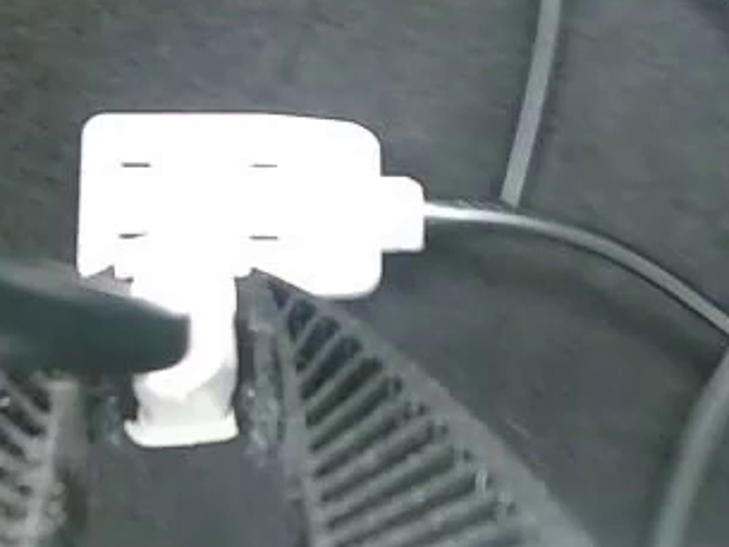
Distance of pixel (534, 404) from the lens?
0.199 metres
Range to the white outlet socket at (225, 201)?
0.173 metres
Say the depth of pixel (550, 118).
0.201 metres
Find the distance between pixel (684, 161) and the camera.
0.202 metres
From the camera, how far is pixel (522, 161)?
0.199 metres
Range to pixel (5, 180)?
0.195 metres
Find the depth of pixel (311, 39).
0.199 metres
